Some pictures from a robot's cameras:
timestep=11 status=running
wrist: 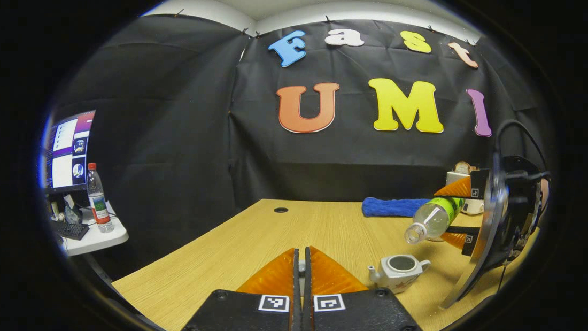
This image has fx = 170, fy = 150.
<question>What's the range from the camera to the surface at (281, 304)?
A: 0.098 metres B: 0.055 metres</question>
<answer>B</answer>
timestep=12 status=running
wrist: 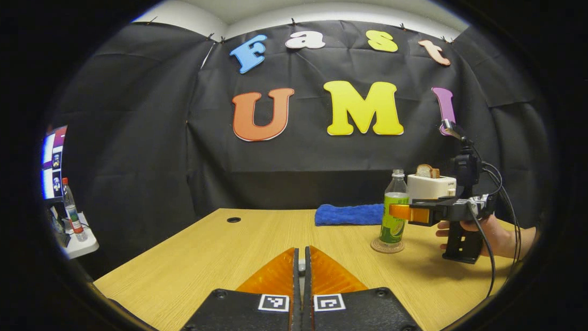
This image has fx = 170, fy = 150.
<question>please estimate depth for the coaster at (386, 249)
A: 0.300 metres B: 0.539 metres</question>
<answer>A</answer>
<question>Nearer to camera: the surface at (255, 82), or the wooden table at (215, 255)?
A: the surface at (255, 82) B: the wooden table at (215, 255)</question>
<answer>B</answer>
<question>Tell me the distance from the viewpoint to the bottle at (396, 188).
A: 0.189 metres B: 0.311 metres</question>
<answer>B</answer>
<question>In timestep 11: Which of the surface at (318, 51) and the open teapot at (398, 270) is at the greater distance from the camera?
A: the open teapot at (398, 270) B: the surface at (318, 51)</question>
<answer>B</answer>
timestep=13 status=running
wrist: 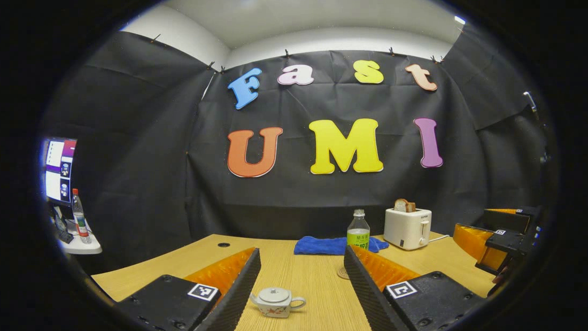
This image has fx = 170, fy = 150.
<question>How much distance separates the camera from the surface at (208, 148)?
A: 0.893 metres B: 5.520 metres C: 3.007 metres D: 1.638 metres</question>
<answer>A</answer>
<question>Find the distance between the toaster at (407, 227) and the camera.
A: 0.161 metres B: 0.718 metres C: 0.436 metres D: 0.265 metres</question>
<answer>C</answer>
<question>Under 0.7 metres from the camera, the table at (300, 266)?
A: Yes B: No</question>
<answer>A</answer>
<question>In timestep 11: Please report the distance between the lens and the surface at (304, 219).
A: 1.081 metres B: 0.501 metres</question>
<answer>B</answer>
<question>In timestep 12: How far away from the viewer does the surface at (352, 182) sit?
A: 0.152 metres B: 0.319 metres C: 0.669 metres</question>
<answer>C</answer>
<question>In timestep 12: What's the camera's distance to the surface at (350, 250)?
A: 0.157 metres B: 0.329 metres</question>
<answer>B</answer>
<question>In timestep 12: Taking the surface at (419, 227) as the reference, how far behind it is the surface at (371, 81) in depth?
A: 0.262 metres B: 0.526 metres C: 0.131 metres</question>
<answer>A</answer>
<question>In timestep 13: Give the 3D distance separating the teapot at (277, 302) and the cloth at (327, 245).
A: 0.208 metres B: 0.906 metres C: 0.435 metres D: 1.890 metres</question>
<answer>C</answer>
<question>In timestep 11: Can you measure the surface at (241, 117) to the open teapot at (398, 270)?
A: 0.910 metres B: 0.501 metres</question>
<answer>A</answer>
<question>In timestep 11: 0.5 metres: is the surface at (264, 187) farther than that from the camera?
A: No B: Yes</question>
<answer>B</answer>
